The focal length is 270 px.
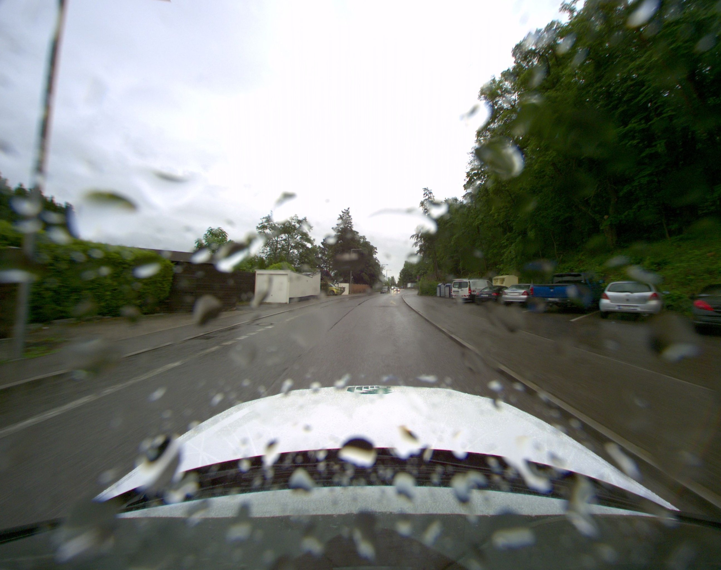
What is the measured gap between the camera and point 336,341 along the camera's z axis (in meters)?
7.37

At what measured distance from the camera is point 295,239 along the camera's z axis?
1873 inches

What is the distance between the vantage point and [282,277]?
70.9 ft

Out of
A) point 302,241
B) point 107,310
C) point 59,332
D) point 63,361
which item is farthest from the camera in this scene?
point 302,241

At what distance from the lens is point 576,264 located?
21818 mm

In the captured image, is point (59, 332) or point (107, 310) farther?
point (107, 310)

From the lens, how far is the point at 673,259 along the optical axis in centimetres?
1509

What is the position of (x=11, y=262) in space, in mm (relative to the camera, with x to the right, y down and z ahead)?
(-6650, -391, 5064)

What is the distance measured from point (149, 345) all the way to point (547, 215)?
32.0 metres

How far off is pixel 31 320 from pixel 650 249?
28.3 meters

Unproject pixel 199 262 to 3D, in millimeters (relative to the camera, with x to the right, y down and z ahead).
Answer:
(-8685, -1074, 14105)

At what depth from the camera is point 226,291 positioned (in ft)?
46.9

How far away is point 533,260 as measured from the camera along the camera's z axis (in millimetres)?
27124

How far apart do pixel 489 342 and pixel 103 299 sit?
503 inches

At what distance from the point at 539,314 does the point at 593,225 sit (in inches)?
657

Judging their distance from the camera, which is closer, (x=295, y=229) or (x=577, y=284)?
(x=577, y=284)

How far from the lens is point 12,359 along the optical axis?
16.3ft

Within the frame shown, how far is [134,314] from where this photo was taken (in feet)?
40.1

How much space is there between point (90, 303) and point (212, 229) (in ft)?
101

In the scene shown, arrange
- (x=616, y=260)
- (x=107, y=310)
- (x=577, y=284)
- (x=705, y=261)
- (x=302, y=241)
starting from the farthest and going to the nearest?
(x=302, y=241), (x=616, y=260), (x=705, y=261), (x=577, y=284), (x=107, y=310)

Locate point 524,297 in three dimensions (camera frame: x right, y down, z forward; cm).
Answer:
(939, 83, 1594)

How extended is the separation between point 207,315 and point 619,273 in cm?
2395

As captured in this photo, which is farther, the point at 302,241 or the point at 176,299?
the point at 302,241
